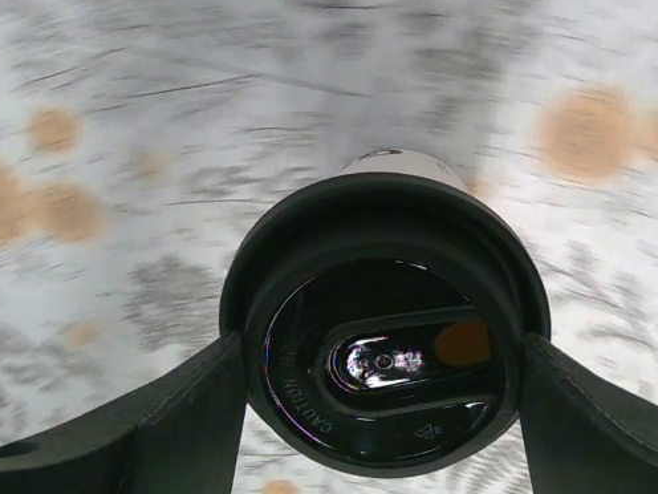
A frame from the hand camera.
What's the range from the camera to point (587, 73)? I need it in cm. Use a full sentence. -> In this image, the depth of point (587, 73) is roughly 22.0 centimeters.
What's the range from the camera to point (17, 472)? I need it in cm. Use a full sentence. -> In this image, the depth of point (17, 472) is roughly 5.9 centimeters.
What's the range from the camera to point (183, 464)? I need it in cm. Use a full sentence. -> In this image, the depth of point (183, 464) is roughly 10.1 centimeters.
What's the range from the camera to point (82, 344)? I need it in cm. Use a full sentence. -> In this image, the depth of point (82, 344) is roughly 31.4 centimeters.
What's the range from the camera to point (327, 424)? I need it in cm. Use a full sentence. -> In this image, the depth of point (327, 424) is roughly 14.8 centimeters.
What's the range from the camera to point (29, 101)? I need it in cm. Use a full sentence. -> In this image, the depth of point (29, 101) is roughly 27.1 centimeters.
